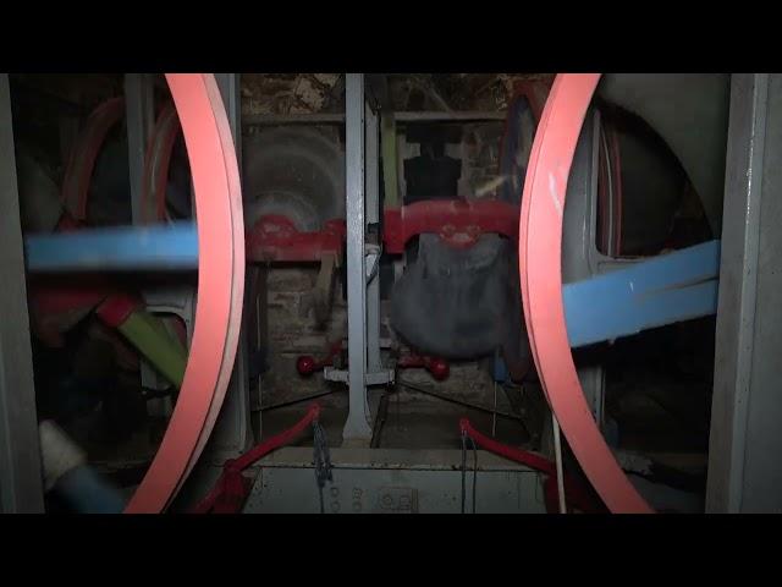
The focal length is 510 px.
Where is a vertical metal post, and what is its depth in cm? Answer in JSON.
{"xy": [750, 308], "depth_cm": 141.3}
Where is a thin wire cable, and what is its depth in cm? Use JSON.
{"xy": [559, 462], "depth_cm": 142.5}
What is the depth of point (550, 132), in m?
1.254
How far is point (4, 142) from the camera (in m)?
1.457
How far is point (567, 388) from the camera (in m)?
1.317
